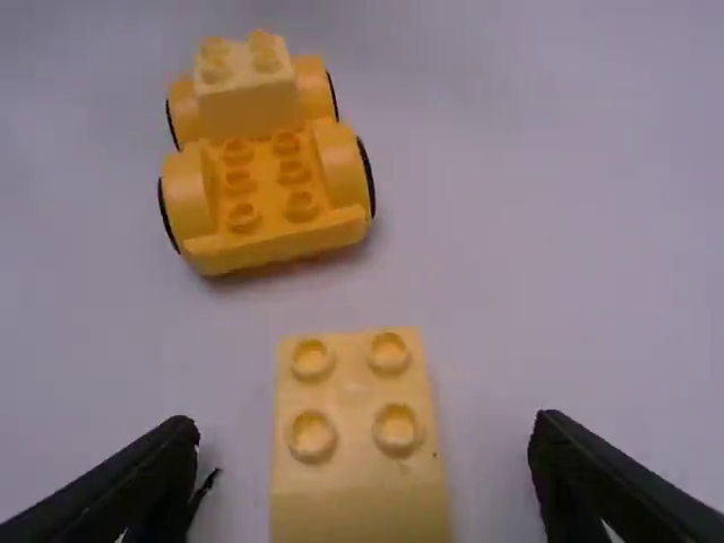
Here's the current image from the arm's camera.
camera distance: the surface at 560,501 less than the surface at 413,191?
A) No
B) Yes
B
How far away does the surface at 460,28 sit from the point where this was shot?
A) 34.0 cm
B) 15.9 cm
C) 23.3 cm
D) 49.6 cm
C
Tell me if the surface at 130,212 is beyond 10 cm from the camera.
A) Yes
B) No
A
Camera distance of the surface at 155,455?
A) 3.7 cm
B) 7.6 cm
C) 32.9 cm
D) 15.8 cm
B
